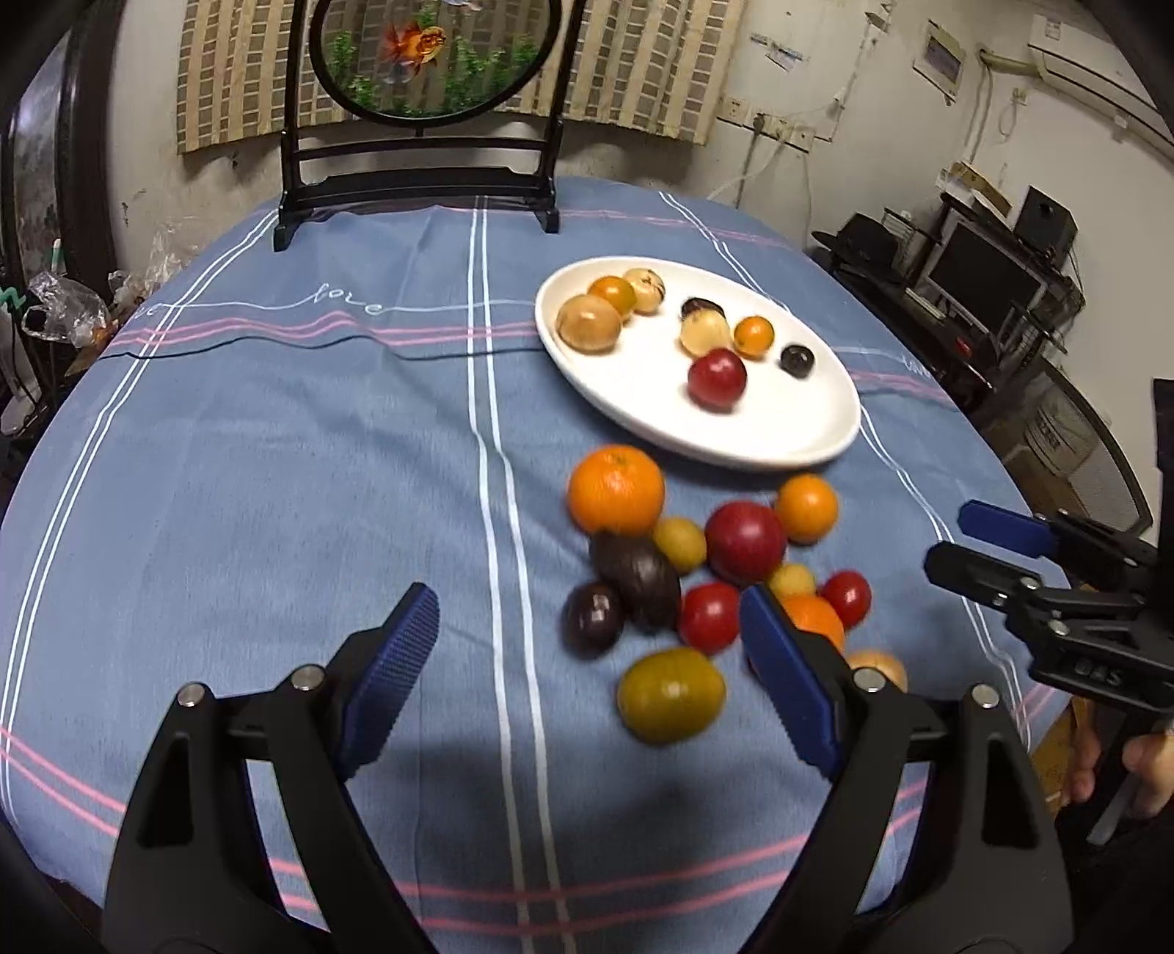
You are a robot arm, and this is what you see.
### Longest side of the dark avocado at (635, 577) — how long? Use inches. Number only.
1.8

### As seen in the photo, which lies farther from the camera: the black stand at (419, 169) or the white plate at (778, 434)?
black stand

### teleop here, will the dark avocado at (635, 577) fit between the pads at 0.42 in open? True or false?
False

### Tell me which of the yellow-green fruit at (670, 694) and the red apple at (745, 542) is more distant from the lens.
red apple

